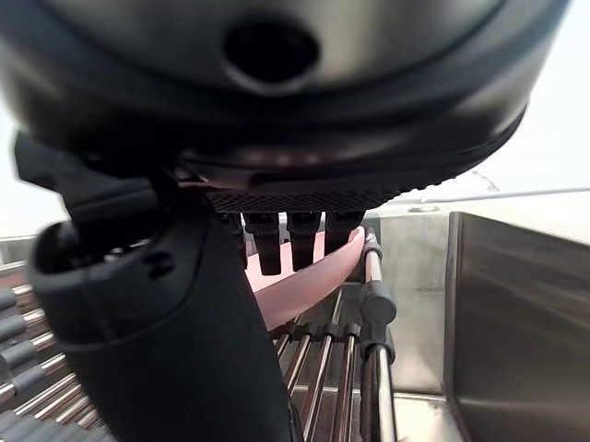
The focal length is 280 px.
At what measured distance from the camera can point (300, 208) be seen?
0.088 metres

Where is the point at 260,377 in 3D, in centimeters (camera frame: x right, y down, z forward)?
(-0.8, 3.5, 6.6)

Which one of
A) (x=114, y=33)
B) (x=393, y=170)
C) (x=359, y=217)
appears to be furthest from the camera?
(x=359, y=217)

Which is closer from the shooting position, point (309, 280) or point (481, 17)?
point (481, 17)

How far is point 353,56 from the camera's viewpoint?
0.046 metres

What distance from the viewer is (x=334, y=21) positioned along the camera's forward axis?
42 mm

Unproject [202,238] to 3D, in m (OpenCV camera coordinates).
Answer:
(-0.020, 0.002, 0.060)

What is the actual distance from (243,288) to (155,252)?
24 millimetres

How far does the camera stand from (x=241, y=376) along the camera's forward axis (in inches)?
2.43

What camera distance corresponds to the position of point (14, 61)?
0.042 meters

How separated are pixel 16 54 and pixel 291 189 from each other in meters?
0.054

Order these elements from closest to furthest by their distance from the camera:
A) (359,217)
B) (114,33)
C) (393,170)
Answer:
(114,33)
(393,170)
(359,217)

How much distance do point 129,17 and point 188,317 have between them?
1.97 inches

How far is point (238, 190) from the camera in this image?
0.227 feet

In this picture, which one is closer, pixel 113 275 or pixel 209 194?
pixel 113 275

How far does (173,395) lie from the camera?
0.054 metres

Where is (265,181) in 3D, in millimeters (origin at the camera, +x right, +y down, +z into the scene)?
(-7, -12, 65)

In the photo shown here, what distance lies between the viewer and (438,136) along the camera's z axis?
58mm

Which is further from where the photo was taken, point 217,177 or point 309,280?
point 309,280

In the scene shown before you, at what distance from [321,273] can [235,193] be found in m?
0.068

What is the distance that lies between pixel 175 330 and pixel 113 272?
0.015 meters

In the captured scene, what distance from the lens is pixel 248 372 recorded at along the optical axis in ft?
0.208
